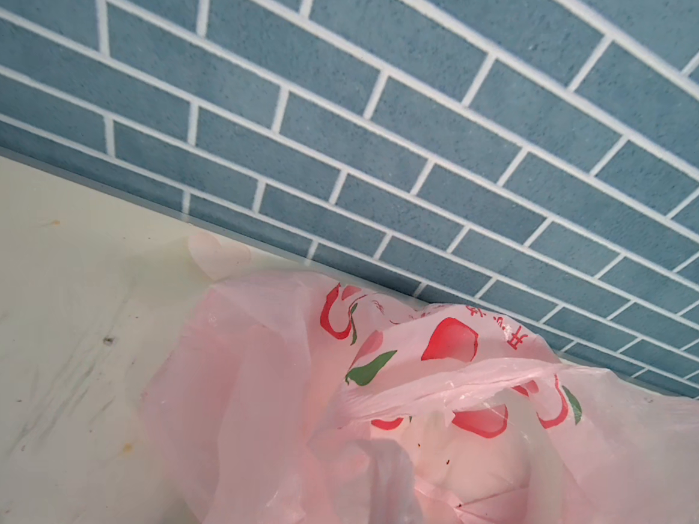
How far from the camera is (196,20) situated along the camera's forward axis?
0.998 ft

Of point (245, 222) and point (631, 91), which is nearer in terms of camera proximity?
point (631, 91)

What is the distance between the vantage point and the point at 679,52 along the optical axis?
278 mm

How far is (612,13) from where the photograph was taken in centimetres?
27.0

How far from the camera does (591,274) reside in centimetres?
40.9

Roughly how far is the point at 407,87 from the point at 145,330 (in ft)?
0.83

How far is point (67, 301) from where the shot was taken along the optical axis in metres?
0.29

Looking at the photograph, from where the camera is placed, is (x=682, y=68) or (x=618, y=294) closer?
(x=682, y=68)

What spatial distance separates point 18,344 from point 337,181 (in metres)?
0.25

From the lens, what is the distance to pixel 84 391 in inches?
10.24

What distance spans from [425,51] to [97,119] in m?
0.26

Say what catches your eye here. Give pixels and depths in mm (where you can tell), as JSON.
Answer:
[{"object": "back brick wall", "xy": [504, 108], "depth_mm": 315}, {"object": "plastic bag", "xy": [504, 484]}]

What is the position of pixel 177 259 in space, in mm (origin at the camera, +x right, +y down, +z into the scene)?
(-140, 1, 349)

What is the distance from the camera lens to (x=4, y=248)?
1.004ft

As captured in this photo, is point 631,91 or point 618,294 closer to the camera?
point 631,91

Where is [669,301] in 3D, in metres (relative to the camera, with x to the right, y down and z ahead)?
(0.359, 0.042, 0.422)

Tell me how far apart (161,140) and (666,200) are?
0.44 meters

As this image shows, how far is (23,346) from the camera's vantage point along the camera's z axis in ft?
0.88
